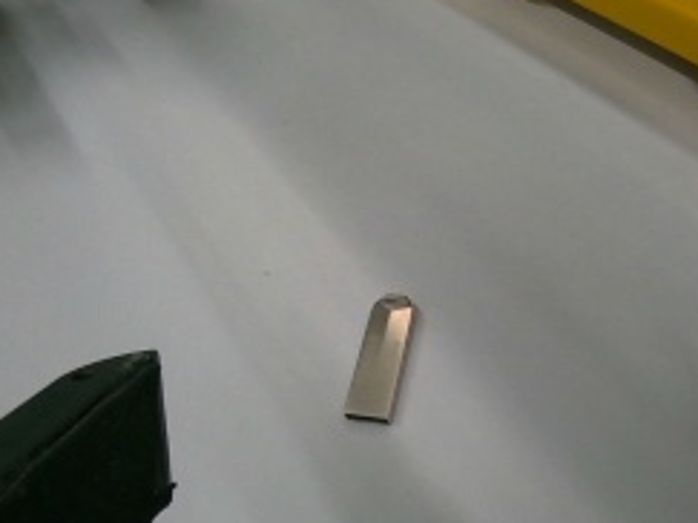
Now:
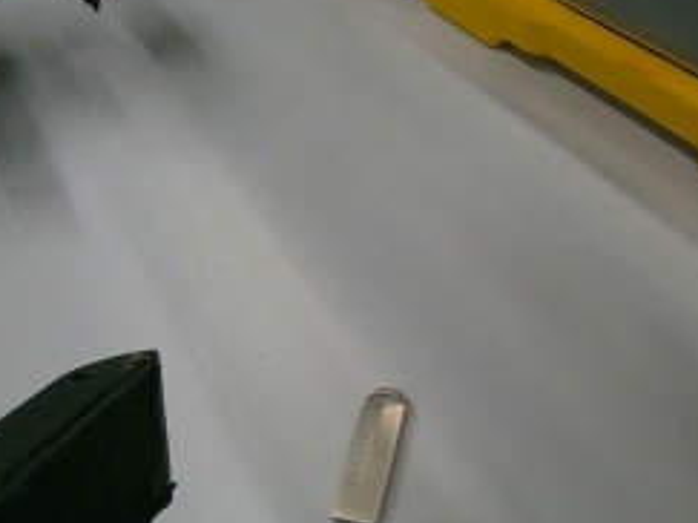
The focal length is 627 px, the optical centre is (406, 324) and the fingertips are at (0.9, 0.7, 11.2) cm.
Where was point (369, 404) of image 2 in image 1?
[377, 309]
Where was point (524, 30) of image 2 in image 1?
out of view
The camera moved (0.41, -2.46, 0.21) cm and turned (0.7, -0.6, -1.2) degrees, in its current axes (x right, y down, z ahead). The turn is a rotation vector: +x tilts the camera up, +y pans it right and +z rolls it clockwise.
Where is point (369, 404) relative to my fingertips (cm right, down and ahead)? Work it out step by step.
In image 1: (377, 309)
Lens distortion: small
With the camera's turn undone = (377, 309) rotated by (-0.7, 0.6, 1.2) degrees = (384, 316)
Disparity in y = 316 − 404 = -88 px
Pixels from centre = 316 − 324 = -8 px
Depth = (focal length × move down − pixels from centre × move ahead) / disparity = (627 × (-2.46) − (-8) × 0.21) / (-88) = (-1542.42 − (-1.68)) / (-88) = -1540.74 / (-88) = 17.5 cm
Right of the camera = (x − centre x) × depth / focal length = (369 − 406) × 17.5 / 627 = -1.0 cm
Down from the camera = (y − centre y) × depth / focal length = (404 − 324) × 17.5 / 627 = 2.2 cm
From the fingertips = (right, down, depth) − fingertips = (-1.0, 2.2, 17.5) − (0.9, 0.7, 11.2) = (-1.9, 1.5, 6.3) cm
Between the fingers? no
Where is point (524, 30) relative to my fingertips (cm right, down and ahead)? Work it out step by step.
In image 1: out of view, so can't triangulate
Estimated depth ≈ 24.6 cm
Right of the camera = (x − centre x) × depth / focal length = (524 − 406) × 24.6 / 627 = 4.6 cm
Down from the camera = (y − centre y) × depth / focal length = (30 − 324) × 24.6 / 627 = -11.5 cm
From the fingertips = (right, down, depth) − fingertips = (4.6, -11.5, 24.6) − (0.9, 0.7, 11.2) = (3.7, -12.2, 13.4) cm
Between the fingers? no
